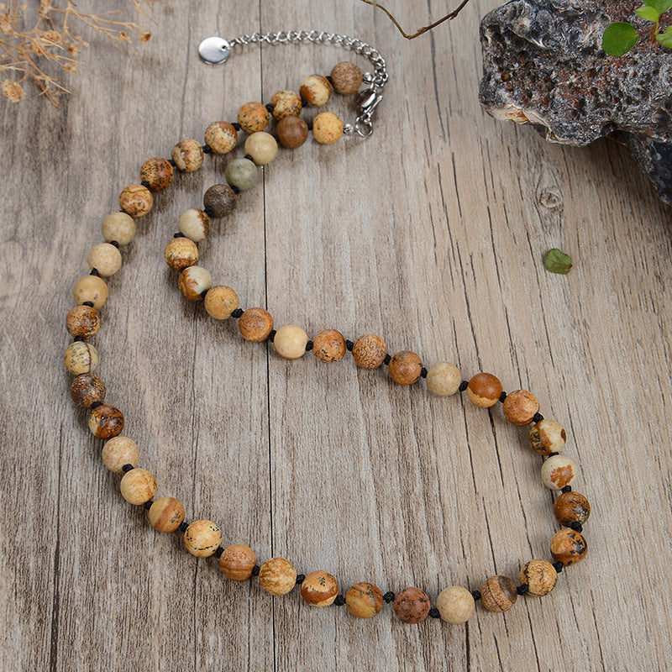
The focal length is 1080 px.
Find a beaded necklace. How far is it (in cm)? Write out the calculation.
Position in the image: (296, 346)
Endpoints: (199, 48), (455, 619)
Size in pixels = sqrt((455 - 199)^2 + (619 - 48)^2) = 626 px
True size ≈ 14.8 cm
Distance = focal length * true size / size in pixels = 1080 * 14.8 / 626 = 25.5 cm
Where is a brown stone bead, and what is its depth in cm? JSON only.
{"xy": [411, 605], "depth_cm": 23.2}
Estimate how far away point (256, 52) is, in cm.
30.4
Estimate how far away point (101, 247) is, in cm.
26.3
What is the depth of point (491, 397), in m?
0.252
